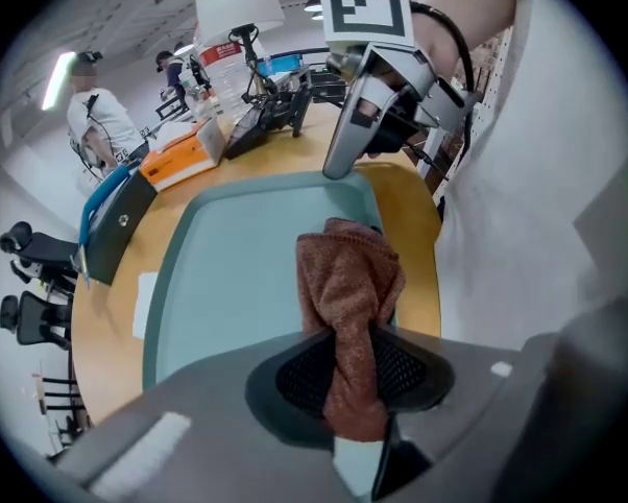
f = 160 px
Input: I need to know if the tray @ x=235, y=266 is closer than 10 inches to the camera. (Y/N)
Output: Y
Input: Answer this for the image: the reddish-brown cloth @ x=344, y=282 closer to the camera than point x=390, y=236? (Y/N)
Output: Y
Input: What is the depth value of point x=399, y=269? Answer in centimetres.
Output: 12 centimetres
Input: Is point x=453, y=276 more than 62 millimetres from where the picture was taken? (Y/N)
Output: Y
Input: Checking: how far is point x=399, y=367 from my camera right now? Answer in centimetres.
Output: 8 centimetres
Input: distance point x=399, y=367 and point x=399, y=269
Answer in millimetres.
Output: 76 millimetres
